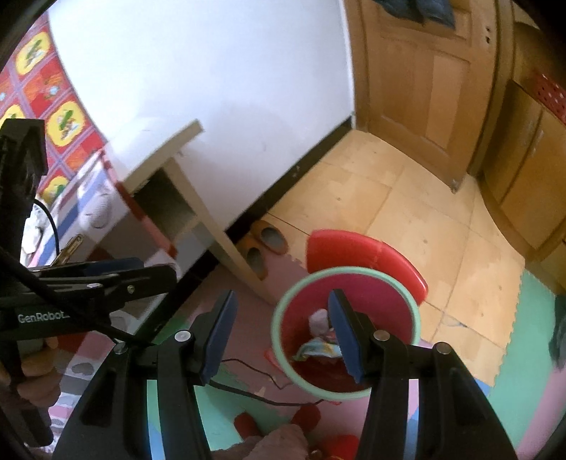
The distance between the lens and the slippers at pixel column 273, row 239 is 98.9 centimeters.
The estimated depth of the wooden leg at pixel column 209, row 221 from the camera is 41.7 centimeters.
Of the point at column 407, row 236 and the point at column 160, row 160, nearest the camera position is the point at column 160, row 160.
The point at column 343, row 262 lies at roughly 44.3 centimeters from the camera.
